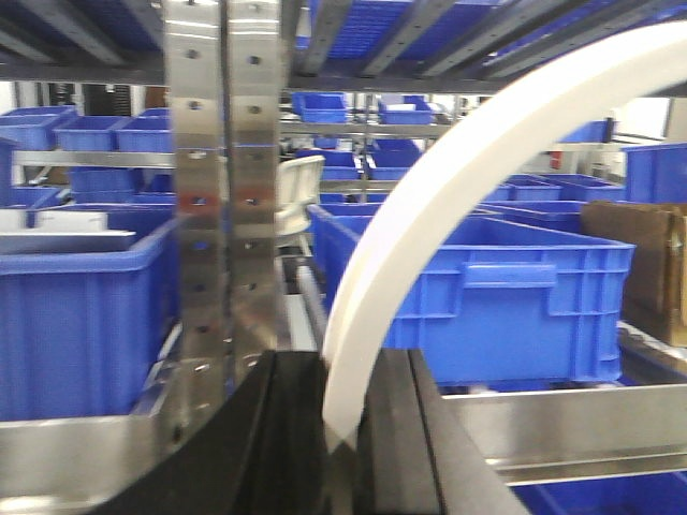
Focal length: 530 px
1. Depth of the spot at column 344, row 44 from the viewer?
1113 mm
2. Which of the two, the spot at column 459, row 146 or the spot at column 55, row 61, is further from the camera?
the spot at column 55, row 61
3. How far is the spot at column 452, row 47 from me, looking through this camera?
1066 mm
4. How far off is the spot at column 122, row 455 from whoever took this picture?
506 mm
